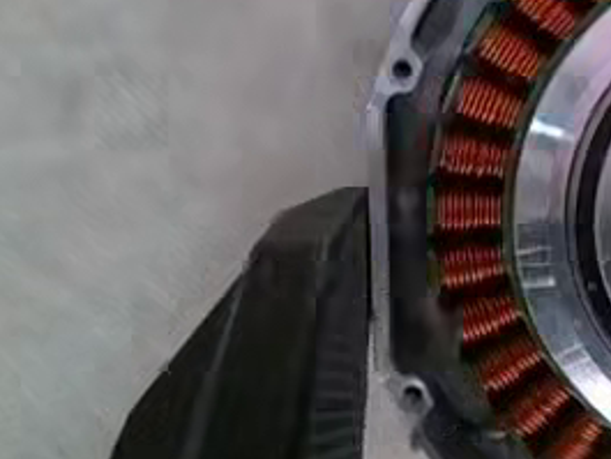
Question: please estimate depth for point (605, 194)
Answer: Measured from the camera, point (605, 194) is 99 millimeters away.

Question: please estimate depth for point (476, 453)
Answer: Measured from the camera, point (476, 453) is 110 millimeters away.

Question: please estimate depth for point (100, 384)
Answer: Measured from the camera, point (100, 384) is 122 millimeters away.

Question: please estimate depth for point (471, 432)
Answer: Measured from the camera, point (471, 432) is 110 millimeters away.

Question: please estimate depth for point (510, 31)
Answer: Measured from the camera, point (510, 31) is 97 millimeters away.

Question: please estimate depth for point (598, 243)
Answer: Measured from the camera, point (598, 243) is 100 millimeters away.

